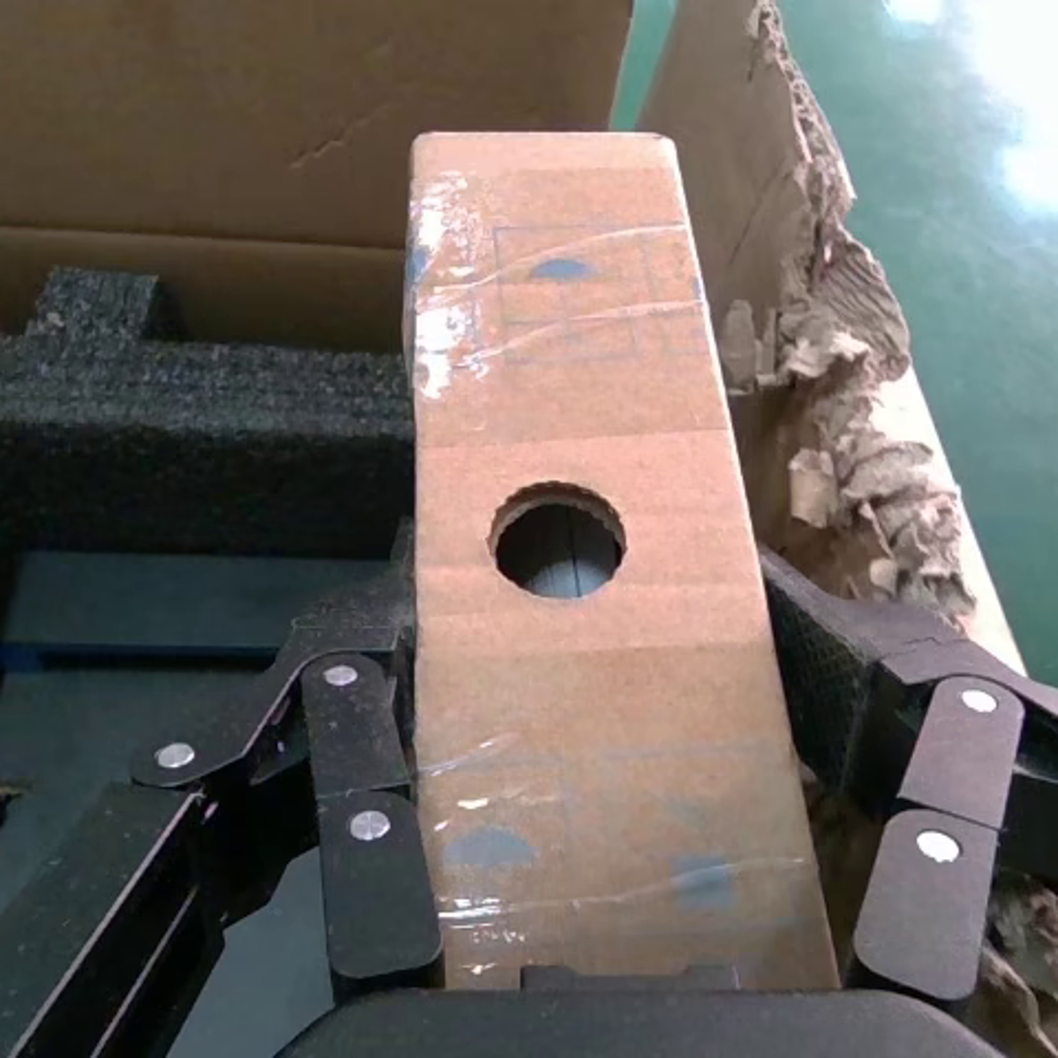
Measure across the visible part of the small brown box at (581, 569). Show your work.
Actual size ≈ 4.8 cm
Edges: (417, 595), (754, 542)
Size in pixels = sqrt((754 - 417)^2 + (595 - 542)^2) = 341 px
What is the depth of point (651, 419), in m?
0.144
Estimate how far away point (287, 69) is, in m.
0.311
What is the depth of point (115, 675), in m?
0.370
